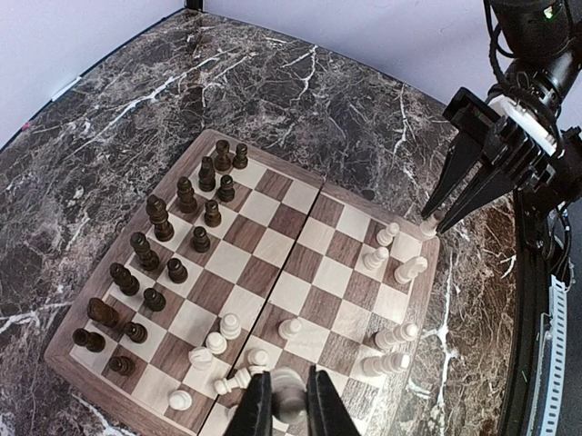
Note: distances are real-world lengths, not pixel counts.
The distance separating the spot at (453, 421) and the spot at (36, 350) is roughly forty-one centimetres.
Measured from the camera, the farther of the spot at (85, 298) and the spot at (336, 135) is the spot at (336, 135).
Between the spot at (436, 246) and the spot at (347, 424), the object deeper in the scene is the spot at (436, 246).
